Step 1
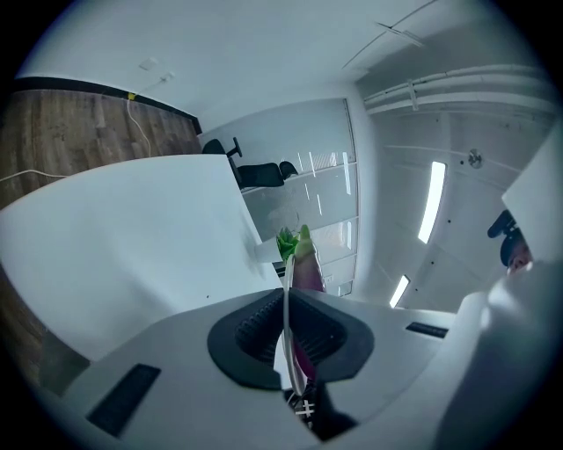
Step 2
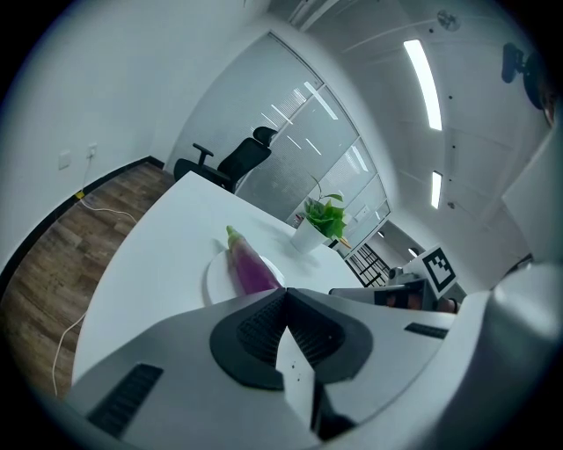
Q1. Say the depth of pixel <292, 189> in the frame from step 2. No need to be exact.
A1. ~2.31 m

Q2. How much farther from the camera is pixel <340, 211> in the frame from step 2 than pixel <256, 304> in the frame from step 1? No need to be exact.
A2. 0.31 m

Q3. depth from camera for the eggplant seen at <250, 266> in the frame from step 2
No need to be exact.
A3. ~0.18 m

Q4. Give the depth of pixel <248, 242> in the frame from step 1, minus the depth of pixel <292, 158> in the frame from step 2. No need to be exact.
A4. -1.51 m

